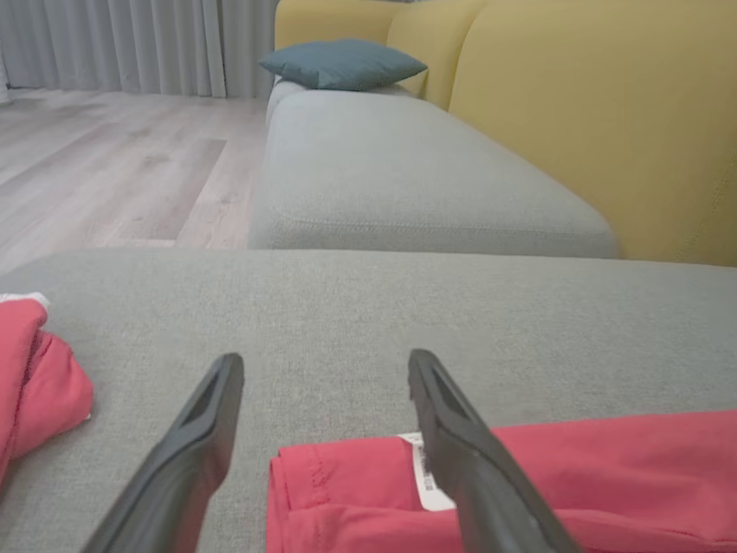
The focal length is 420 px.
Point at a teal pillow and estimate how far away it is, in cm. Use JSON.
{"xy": [337, 65], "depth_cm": 146.9}
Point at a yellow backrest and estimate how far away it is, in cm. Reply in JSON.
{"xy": [688, 104], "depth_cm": 56.6}
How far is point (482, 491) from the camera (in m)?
0.069
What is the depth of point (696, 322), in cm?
33.3
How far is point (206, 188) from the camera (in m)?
1.610
